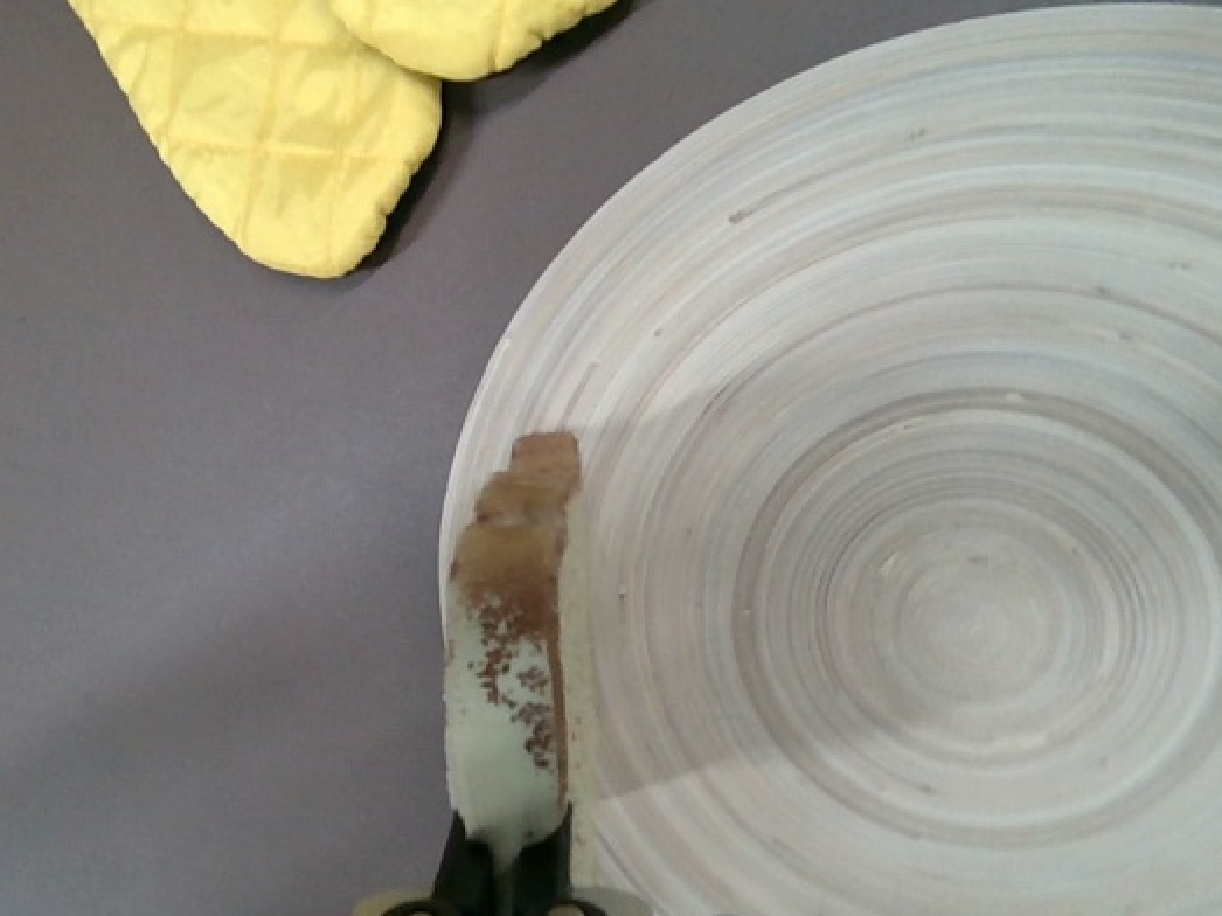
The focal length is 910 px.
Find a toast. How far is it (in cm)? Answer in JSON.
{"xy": [512, 660], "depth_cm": 13.6}
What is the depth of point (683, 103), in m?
0.264
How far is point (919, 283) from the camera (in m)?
0.236
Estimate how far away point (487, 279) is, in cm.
29.4
